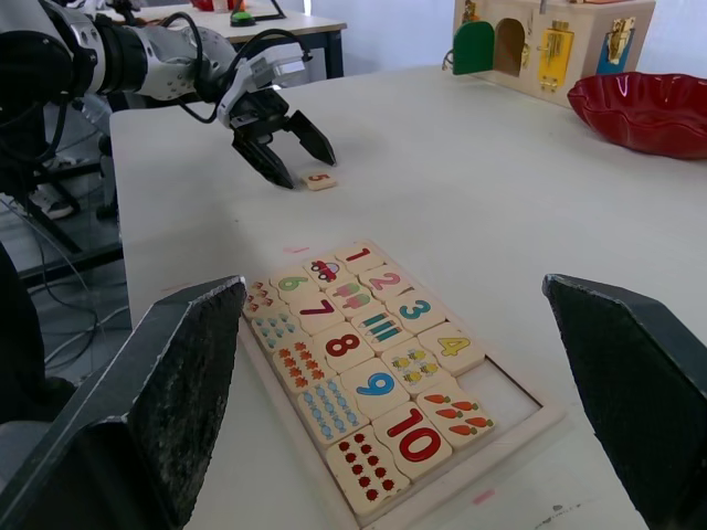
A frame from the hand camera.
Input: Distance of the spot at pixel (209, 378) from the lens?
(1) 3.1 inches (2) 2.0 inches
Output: 1
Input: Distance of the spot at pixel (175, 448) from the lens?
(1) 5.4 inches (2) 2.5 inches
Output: 2
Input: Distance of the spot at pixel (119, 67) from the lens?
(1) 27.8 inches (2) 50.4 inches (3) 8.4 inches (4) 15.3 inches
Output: 4
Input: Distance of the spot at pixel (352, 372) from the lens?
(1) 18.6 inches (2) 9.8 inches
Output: 2
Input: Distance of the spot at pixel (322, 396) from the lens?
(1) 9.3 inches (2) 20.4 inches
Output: 1
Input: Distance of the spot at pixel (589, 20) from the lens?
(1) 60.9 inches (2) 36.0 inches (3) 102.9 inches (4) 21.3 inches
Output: 4
